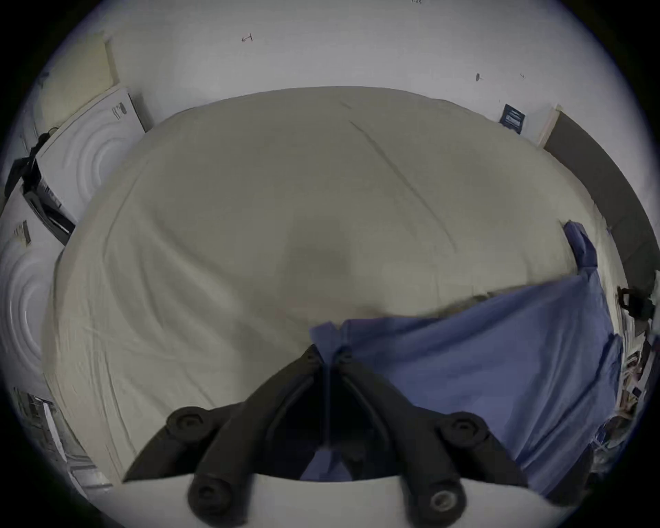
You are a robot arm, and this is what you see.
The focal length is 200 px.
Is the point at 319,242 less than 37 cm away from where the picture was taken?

yep

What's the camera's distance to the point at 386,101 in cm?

39.8 cm

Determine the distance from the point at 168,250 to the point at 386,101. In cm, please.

59.3 cm

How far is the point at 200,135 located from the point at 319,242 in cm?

41.4 cm

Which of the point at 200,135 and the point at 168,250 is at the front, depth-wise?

the point at 168,250

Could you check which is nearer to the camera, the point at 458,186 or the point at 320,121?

the point at 458,186

